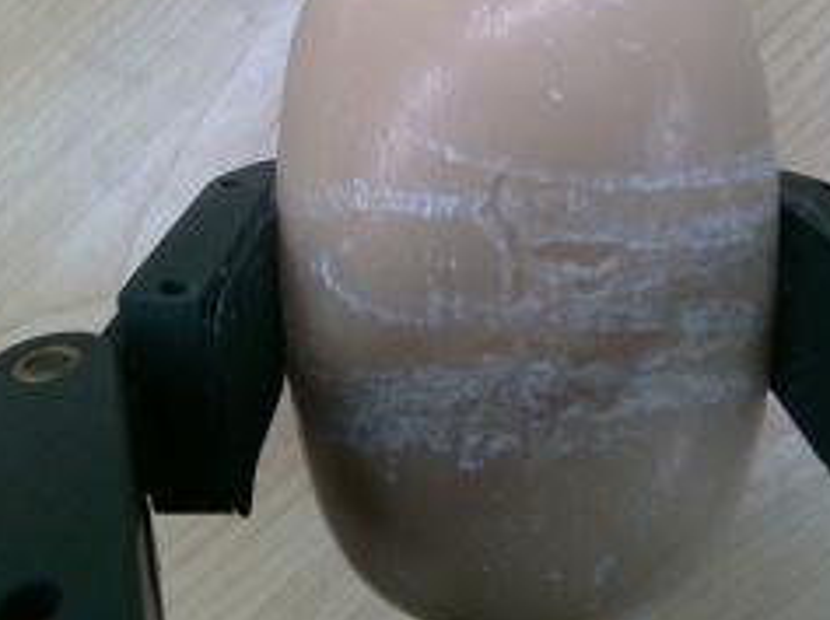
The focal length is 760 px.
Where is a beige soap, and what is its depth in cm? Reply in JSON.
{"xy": [527, 162], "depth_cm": 6.6}
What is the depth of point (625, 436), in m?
0.072
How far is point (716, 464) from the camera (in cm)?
7.6
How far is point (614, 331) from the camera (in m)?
0.069
